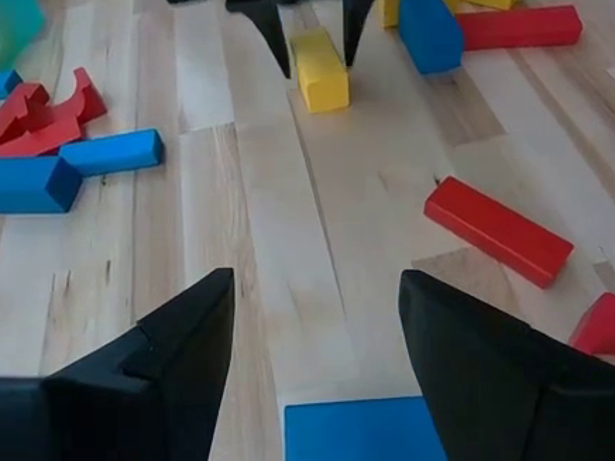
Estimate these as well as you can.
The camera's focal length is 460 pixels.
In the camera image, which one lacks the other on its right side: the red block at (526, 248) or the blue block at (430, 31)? the red block
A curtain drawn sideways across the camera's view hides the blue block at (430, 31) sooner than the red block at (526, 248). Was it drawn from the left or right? left
